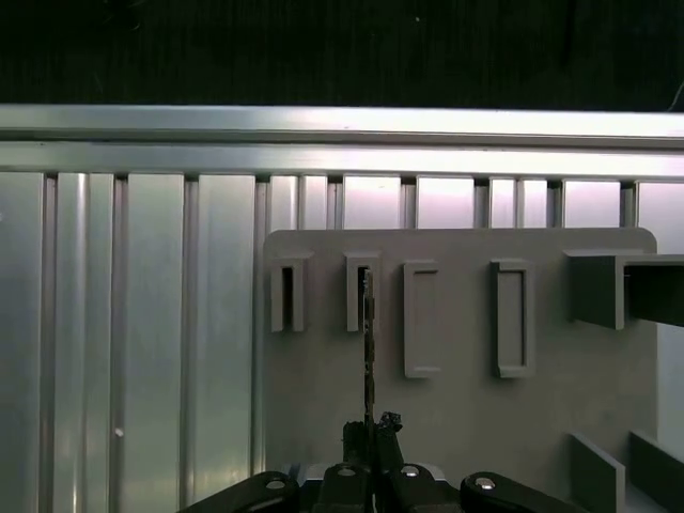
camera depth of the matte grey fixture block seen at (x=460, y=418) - 8.8 in.
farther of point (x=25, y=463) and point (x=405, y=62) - Point (x=405, y=62).
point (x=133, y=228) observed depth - 9.1 in.
